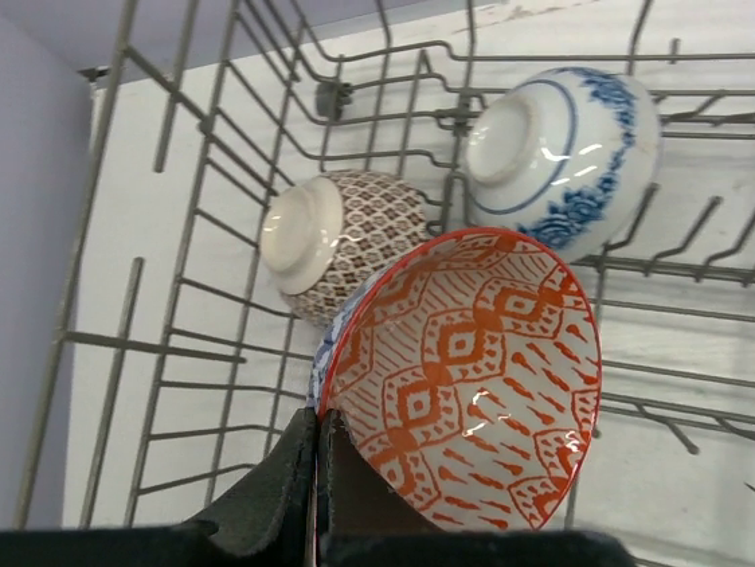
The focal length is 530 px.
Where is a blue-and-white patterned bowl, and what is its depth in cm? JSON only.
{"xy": [563, 153], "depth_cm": 26.0}
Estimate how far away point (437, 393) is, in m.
0.207
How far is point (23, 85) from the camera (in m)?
0.480
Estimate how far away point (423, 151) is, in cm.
35.8
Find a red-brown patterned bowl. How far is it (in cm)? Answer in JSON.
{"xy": [461, 370], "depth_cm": 20.8}
